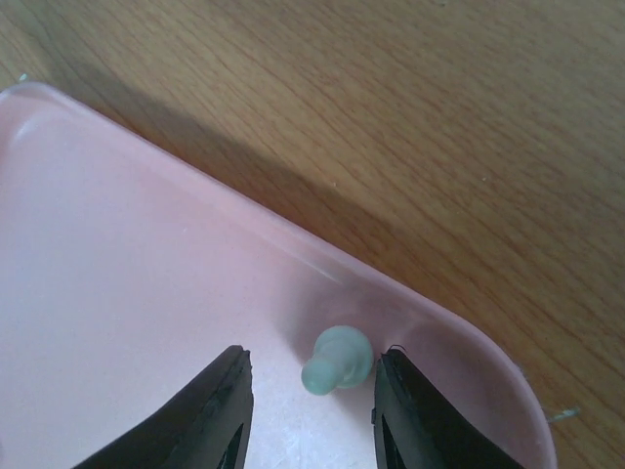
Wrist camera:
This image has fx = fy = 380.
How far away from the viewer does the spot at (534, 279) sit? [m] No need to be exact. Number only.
0.09
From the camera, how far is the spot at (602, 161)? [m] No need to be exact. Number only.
0.08
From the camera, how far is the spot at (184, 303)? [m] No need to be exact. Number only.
0.12
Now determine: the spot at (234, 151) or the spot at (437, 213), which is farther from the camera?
spot at (234, 151)
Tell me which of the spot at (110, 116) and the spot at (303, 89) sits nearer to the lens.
spot at (303, 89)
